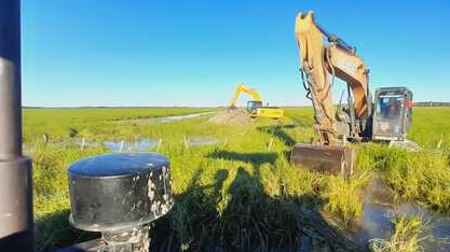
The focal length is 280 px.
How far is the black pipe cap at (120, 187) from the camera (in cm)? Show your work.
Opposite edges: (69, 191), (171, 191)
Real size ≈ 33.4 cm
Size in pixels = 171 − 69 = 102 px
Distance from the camera = focal length × real size ÷ size in pixels = 280 × 33.4 ÷ 102 = 91.7 cm
